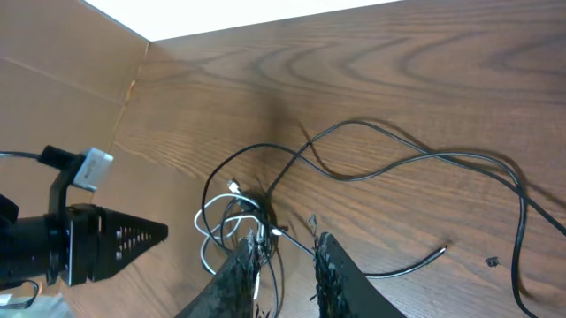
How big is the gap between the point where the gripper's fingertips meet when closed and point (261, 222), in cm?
36.8

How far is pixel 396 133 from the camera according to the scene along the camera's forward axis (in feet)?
1.241

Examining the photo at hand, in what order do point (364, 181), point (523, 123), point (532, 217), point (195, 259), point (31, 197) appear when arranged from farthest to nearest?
point (31, 197), point (195, 259), point (364, 181), point (523, 123), point (532, 217)

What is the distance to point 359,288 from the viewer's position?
2.39 inches

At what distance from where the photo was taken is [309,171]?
0.441 m

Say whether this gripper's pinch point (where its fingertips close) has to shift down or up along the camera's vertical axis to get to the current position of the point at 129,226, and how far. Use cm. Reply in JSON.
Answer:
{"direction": "down", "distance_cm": 3.8}

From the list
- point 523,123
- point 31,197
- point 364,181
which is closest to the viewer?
point 523,123

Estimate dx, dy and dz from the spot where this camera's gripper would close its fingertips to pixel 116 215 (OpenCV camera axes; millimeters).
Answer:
(-166, 23, 194)

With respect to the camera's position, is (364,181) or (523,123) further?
(364,181)

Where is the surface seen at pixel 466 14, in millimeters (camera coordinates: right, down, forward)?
(239, -184, 364)

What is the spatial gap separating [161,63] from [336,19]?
557mm

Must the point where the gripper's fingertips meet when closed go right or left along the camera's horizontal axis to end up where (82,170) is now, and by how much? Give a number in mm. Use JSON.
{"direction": "left", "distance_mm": 200}

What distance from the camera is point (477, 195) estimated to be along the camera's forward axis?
30.9cm

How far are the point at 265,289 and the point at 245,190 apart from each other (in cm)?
16.5

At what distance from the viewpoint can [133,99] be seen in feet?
2.863

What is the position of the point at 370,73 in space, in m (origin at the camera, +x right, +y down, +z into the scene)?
(0.134, -0.124, 0.423)

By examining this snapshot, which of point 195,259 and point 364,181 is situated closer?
point 364,181

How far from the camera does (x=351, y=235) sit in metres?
0.378

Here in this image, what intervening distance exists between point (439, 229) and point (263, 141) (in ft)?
0.998

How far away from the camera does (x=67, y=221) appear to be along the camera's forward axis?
0.875 feet

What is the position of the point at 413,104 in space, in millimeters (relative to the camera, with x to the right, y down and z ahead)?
(175, -70, 374)

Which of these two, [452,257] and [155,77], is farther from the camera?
[155,77]

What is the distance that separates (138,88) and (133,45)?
135mm

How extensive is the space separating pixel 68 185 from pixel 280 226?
0.278 metres

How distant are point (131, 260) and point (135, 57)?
2.543ft

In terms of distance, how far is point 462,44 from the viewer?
0.359 m

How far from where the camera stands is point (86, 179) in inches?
11.39
